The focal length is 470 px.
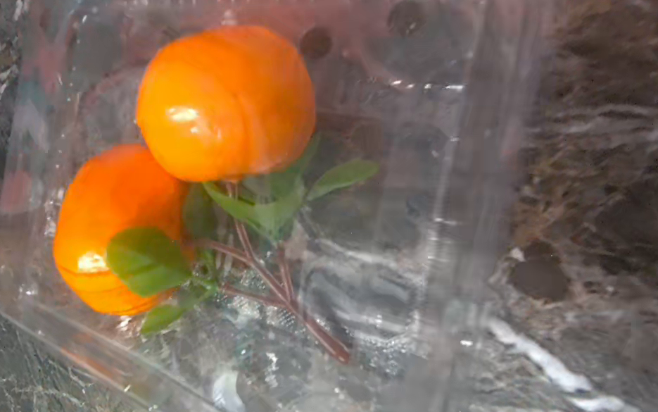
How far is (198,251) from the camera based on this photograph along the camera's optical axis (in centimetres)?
18.0

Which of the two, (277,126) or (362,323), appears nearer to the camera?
(277,126)

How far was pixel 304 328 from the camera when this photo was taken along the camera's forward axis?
0.617 ft

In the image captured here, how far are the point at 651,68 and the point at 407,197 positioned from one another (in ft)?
0.250

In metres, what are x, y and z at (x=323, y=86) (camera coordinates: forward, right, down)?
(0.191, -0.004, -0.044)

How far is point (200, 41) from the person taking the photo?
0.492 ft

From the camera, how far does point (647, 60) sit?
0.489ft

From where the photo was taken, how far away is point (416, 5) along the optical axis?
17.7 cm

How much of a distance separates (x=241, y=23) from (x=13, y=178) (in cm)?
18.8

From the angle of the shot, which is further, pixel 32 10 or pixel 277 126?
pixel 32 10

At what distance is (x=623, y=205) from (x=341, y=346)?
0.325 feet

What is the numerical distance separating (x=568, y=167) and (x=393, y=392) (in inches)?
3.51

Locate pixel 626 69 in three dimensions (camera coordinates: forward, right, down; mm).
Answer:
(151, 84, -37)

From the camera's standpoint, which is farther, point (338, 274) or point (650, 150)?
point (338, 274)

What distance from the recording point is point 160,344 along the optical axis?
0.219 meters

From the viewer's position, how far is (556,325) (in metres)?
0.154

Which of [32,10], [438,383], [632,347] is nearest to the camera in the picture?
[632,347]

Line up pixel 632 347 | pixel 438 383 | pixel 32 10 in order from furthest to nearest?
pixel 32 10
pixel 438 383
pixel 632 347

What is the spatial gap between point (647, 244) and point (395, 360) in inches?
3.21

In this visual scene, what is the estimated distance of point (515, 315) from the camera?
6.24 inches

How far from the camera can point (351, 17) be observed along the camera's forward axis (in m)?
0.187

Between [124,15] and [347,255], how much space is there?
0.573ft

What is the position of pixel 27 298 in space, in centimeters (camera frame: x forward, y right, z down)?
(26.6, -18.5, 5.3)
